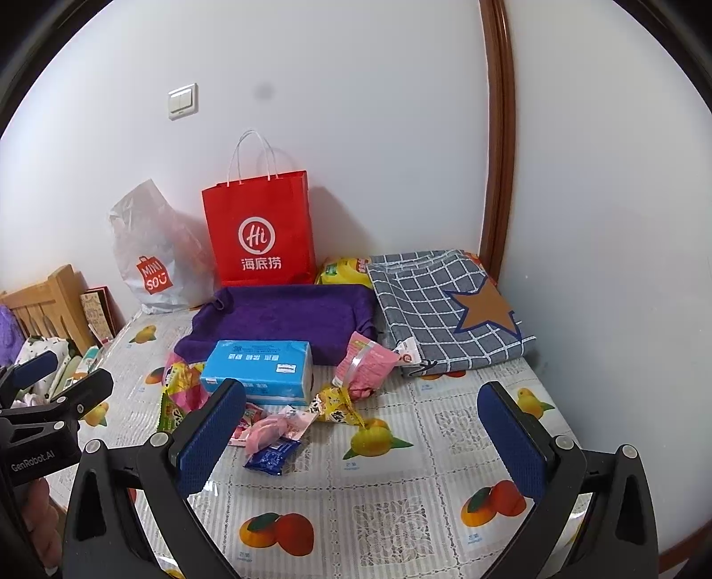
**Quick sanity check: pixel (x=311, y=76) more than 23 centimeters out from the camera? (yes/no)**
Yes

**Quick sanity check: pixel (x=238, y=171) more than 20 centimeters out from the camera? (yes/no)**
Yes

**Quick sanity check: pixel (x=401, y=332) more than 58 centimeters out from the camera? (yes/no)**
No

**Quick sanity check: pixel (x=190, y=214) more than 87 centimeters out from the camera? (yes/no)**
No

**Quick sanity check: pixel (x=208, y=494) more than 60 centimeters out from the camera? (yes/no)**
No

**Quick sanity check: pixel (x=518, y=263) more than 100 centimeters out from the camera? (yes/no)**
No

